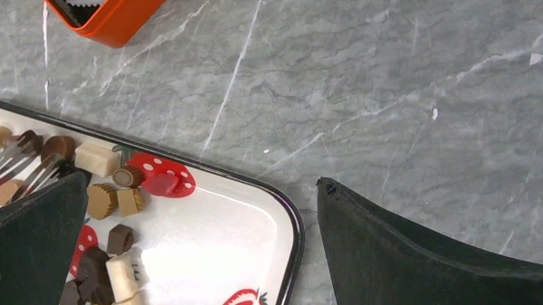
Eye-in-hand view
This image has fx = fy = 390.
Q1. does the tool need to go right to center on the tray @ (248,236)
(Y/N)
A1. Y

Q2. Forward distance along the tool axis, fingertips to the tray @ (248,236)? No need to be exact. Don't use digits.
A2. six centimetres

